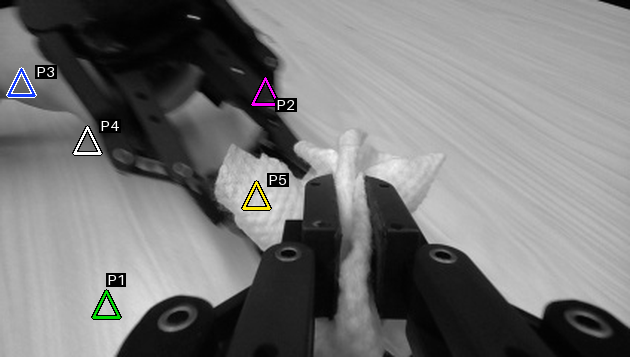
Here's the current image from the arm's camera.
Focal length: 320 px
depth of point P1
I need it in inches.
6.6 inches
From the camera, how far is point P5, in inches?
4.6 inches
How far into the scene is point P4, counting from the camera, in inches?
9.9 inches
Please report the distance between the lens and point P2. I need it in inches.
6.1 inches
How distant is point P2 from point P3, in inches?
4.7 inches
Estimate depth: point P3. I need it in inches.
6.2 inches
